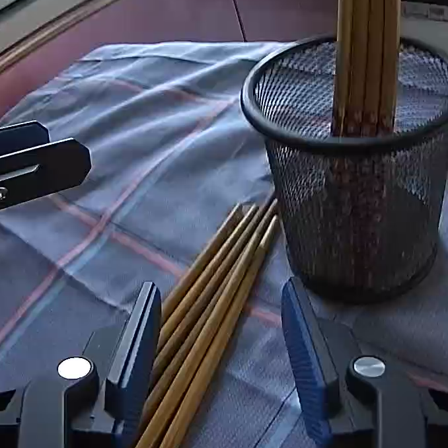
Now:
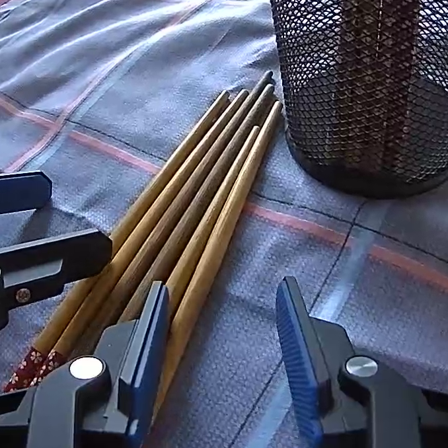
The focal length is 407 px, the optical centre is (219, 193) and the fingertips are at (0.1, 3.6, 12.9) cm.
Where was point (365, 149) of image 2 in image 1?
[341, 271]
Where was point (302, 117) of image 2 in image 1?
[297, 235]
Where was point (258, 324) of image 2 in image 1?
[253, 400]
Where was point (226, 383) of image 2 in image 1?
[226, 442]
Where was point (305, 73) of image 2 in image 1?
[300, 195]
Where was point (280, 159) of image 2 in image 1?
[279, 268]
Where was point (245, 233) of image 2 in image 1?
[247, 330]
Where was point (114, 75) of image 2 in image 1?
[148, 181]
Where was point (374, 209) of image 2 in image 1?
[349, 314]
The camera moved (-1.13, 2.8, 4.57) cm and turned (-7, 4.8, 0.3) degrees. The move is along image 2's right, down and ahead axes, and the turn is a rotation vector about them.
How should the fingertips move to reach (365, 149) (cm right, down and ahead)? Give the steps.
In image 1: (341, 271)
Lens distortion: too large to triangulate
Depth by eye ≈ 13.4 cm
Right of the camera ≈ 5.1 cm
Down from the camera ≈ -1.5 cm
Offset = (right, down, depth) − fingertips = (5.1, -1.5, 13.4) − (0.1, 3.6, 12.9) = (5.0, -5.1, 0.5) cm
Would the fingertips close on that exact spot? no
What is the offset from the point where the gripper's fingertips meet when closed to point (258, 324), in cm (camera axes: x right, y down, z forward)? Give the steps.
In image 1: (253, 400)
Lens distortion: large, but it has little effect on this depth
With the camera's turn undone = (253, 400) rotated by (7, -4.8, -0.3) degrees = (219, 340)
Parallax in x = 219 − 258 = -39 px
Pixels from centre = 219 − 219 = 0 px
Depth = (focal length × move right − pixels from centre × move ahead) ÷ parallax = (407 × (-1.13) − 0 × 4.57) ÷ (-39) = (-459.91 − 0) ÷ (-39) = -459.91 ÷ (-39) = 11.8 cm
Right of the camera ≈ 1.2 cm
Down from the camera ≈ 4.0 cm
Offset = (right, down, depth) − fingertips = (1.2, 4.0, 11.8) − (0.1, 3.6, 12.9) = (1.1, 0.4, -1.1) cm
Would the fingertips close on that exact spot? yes
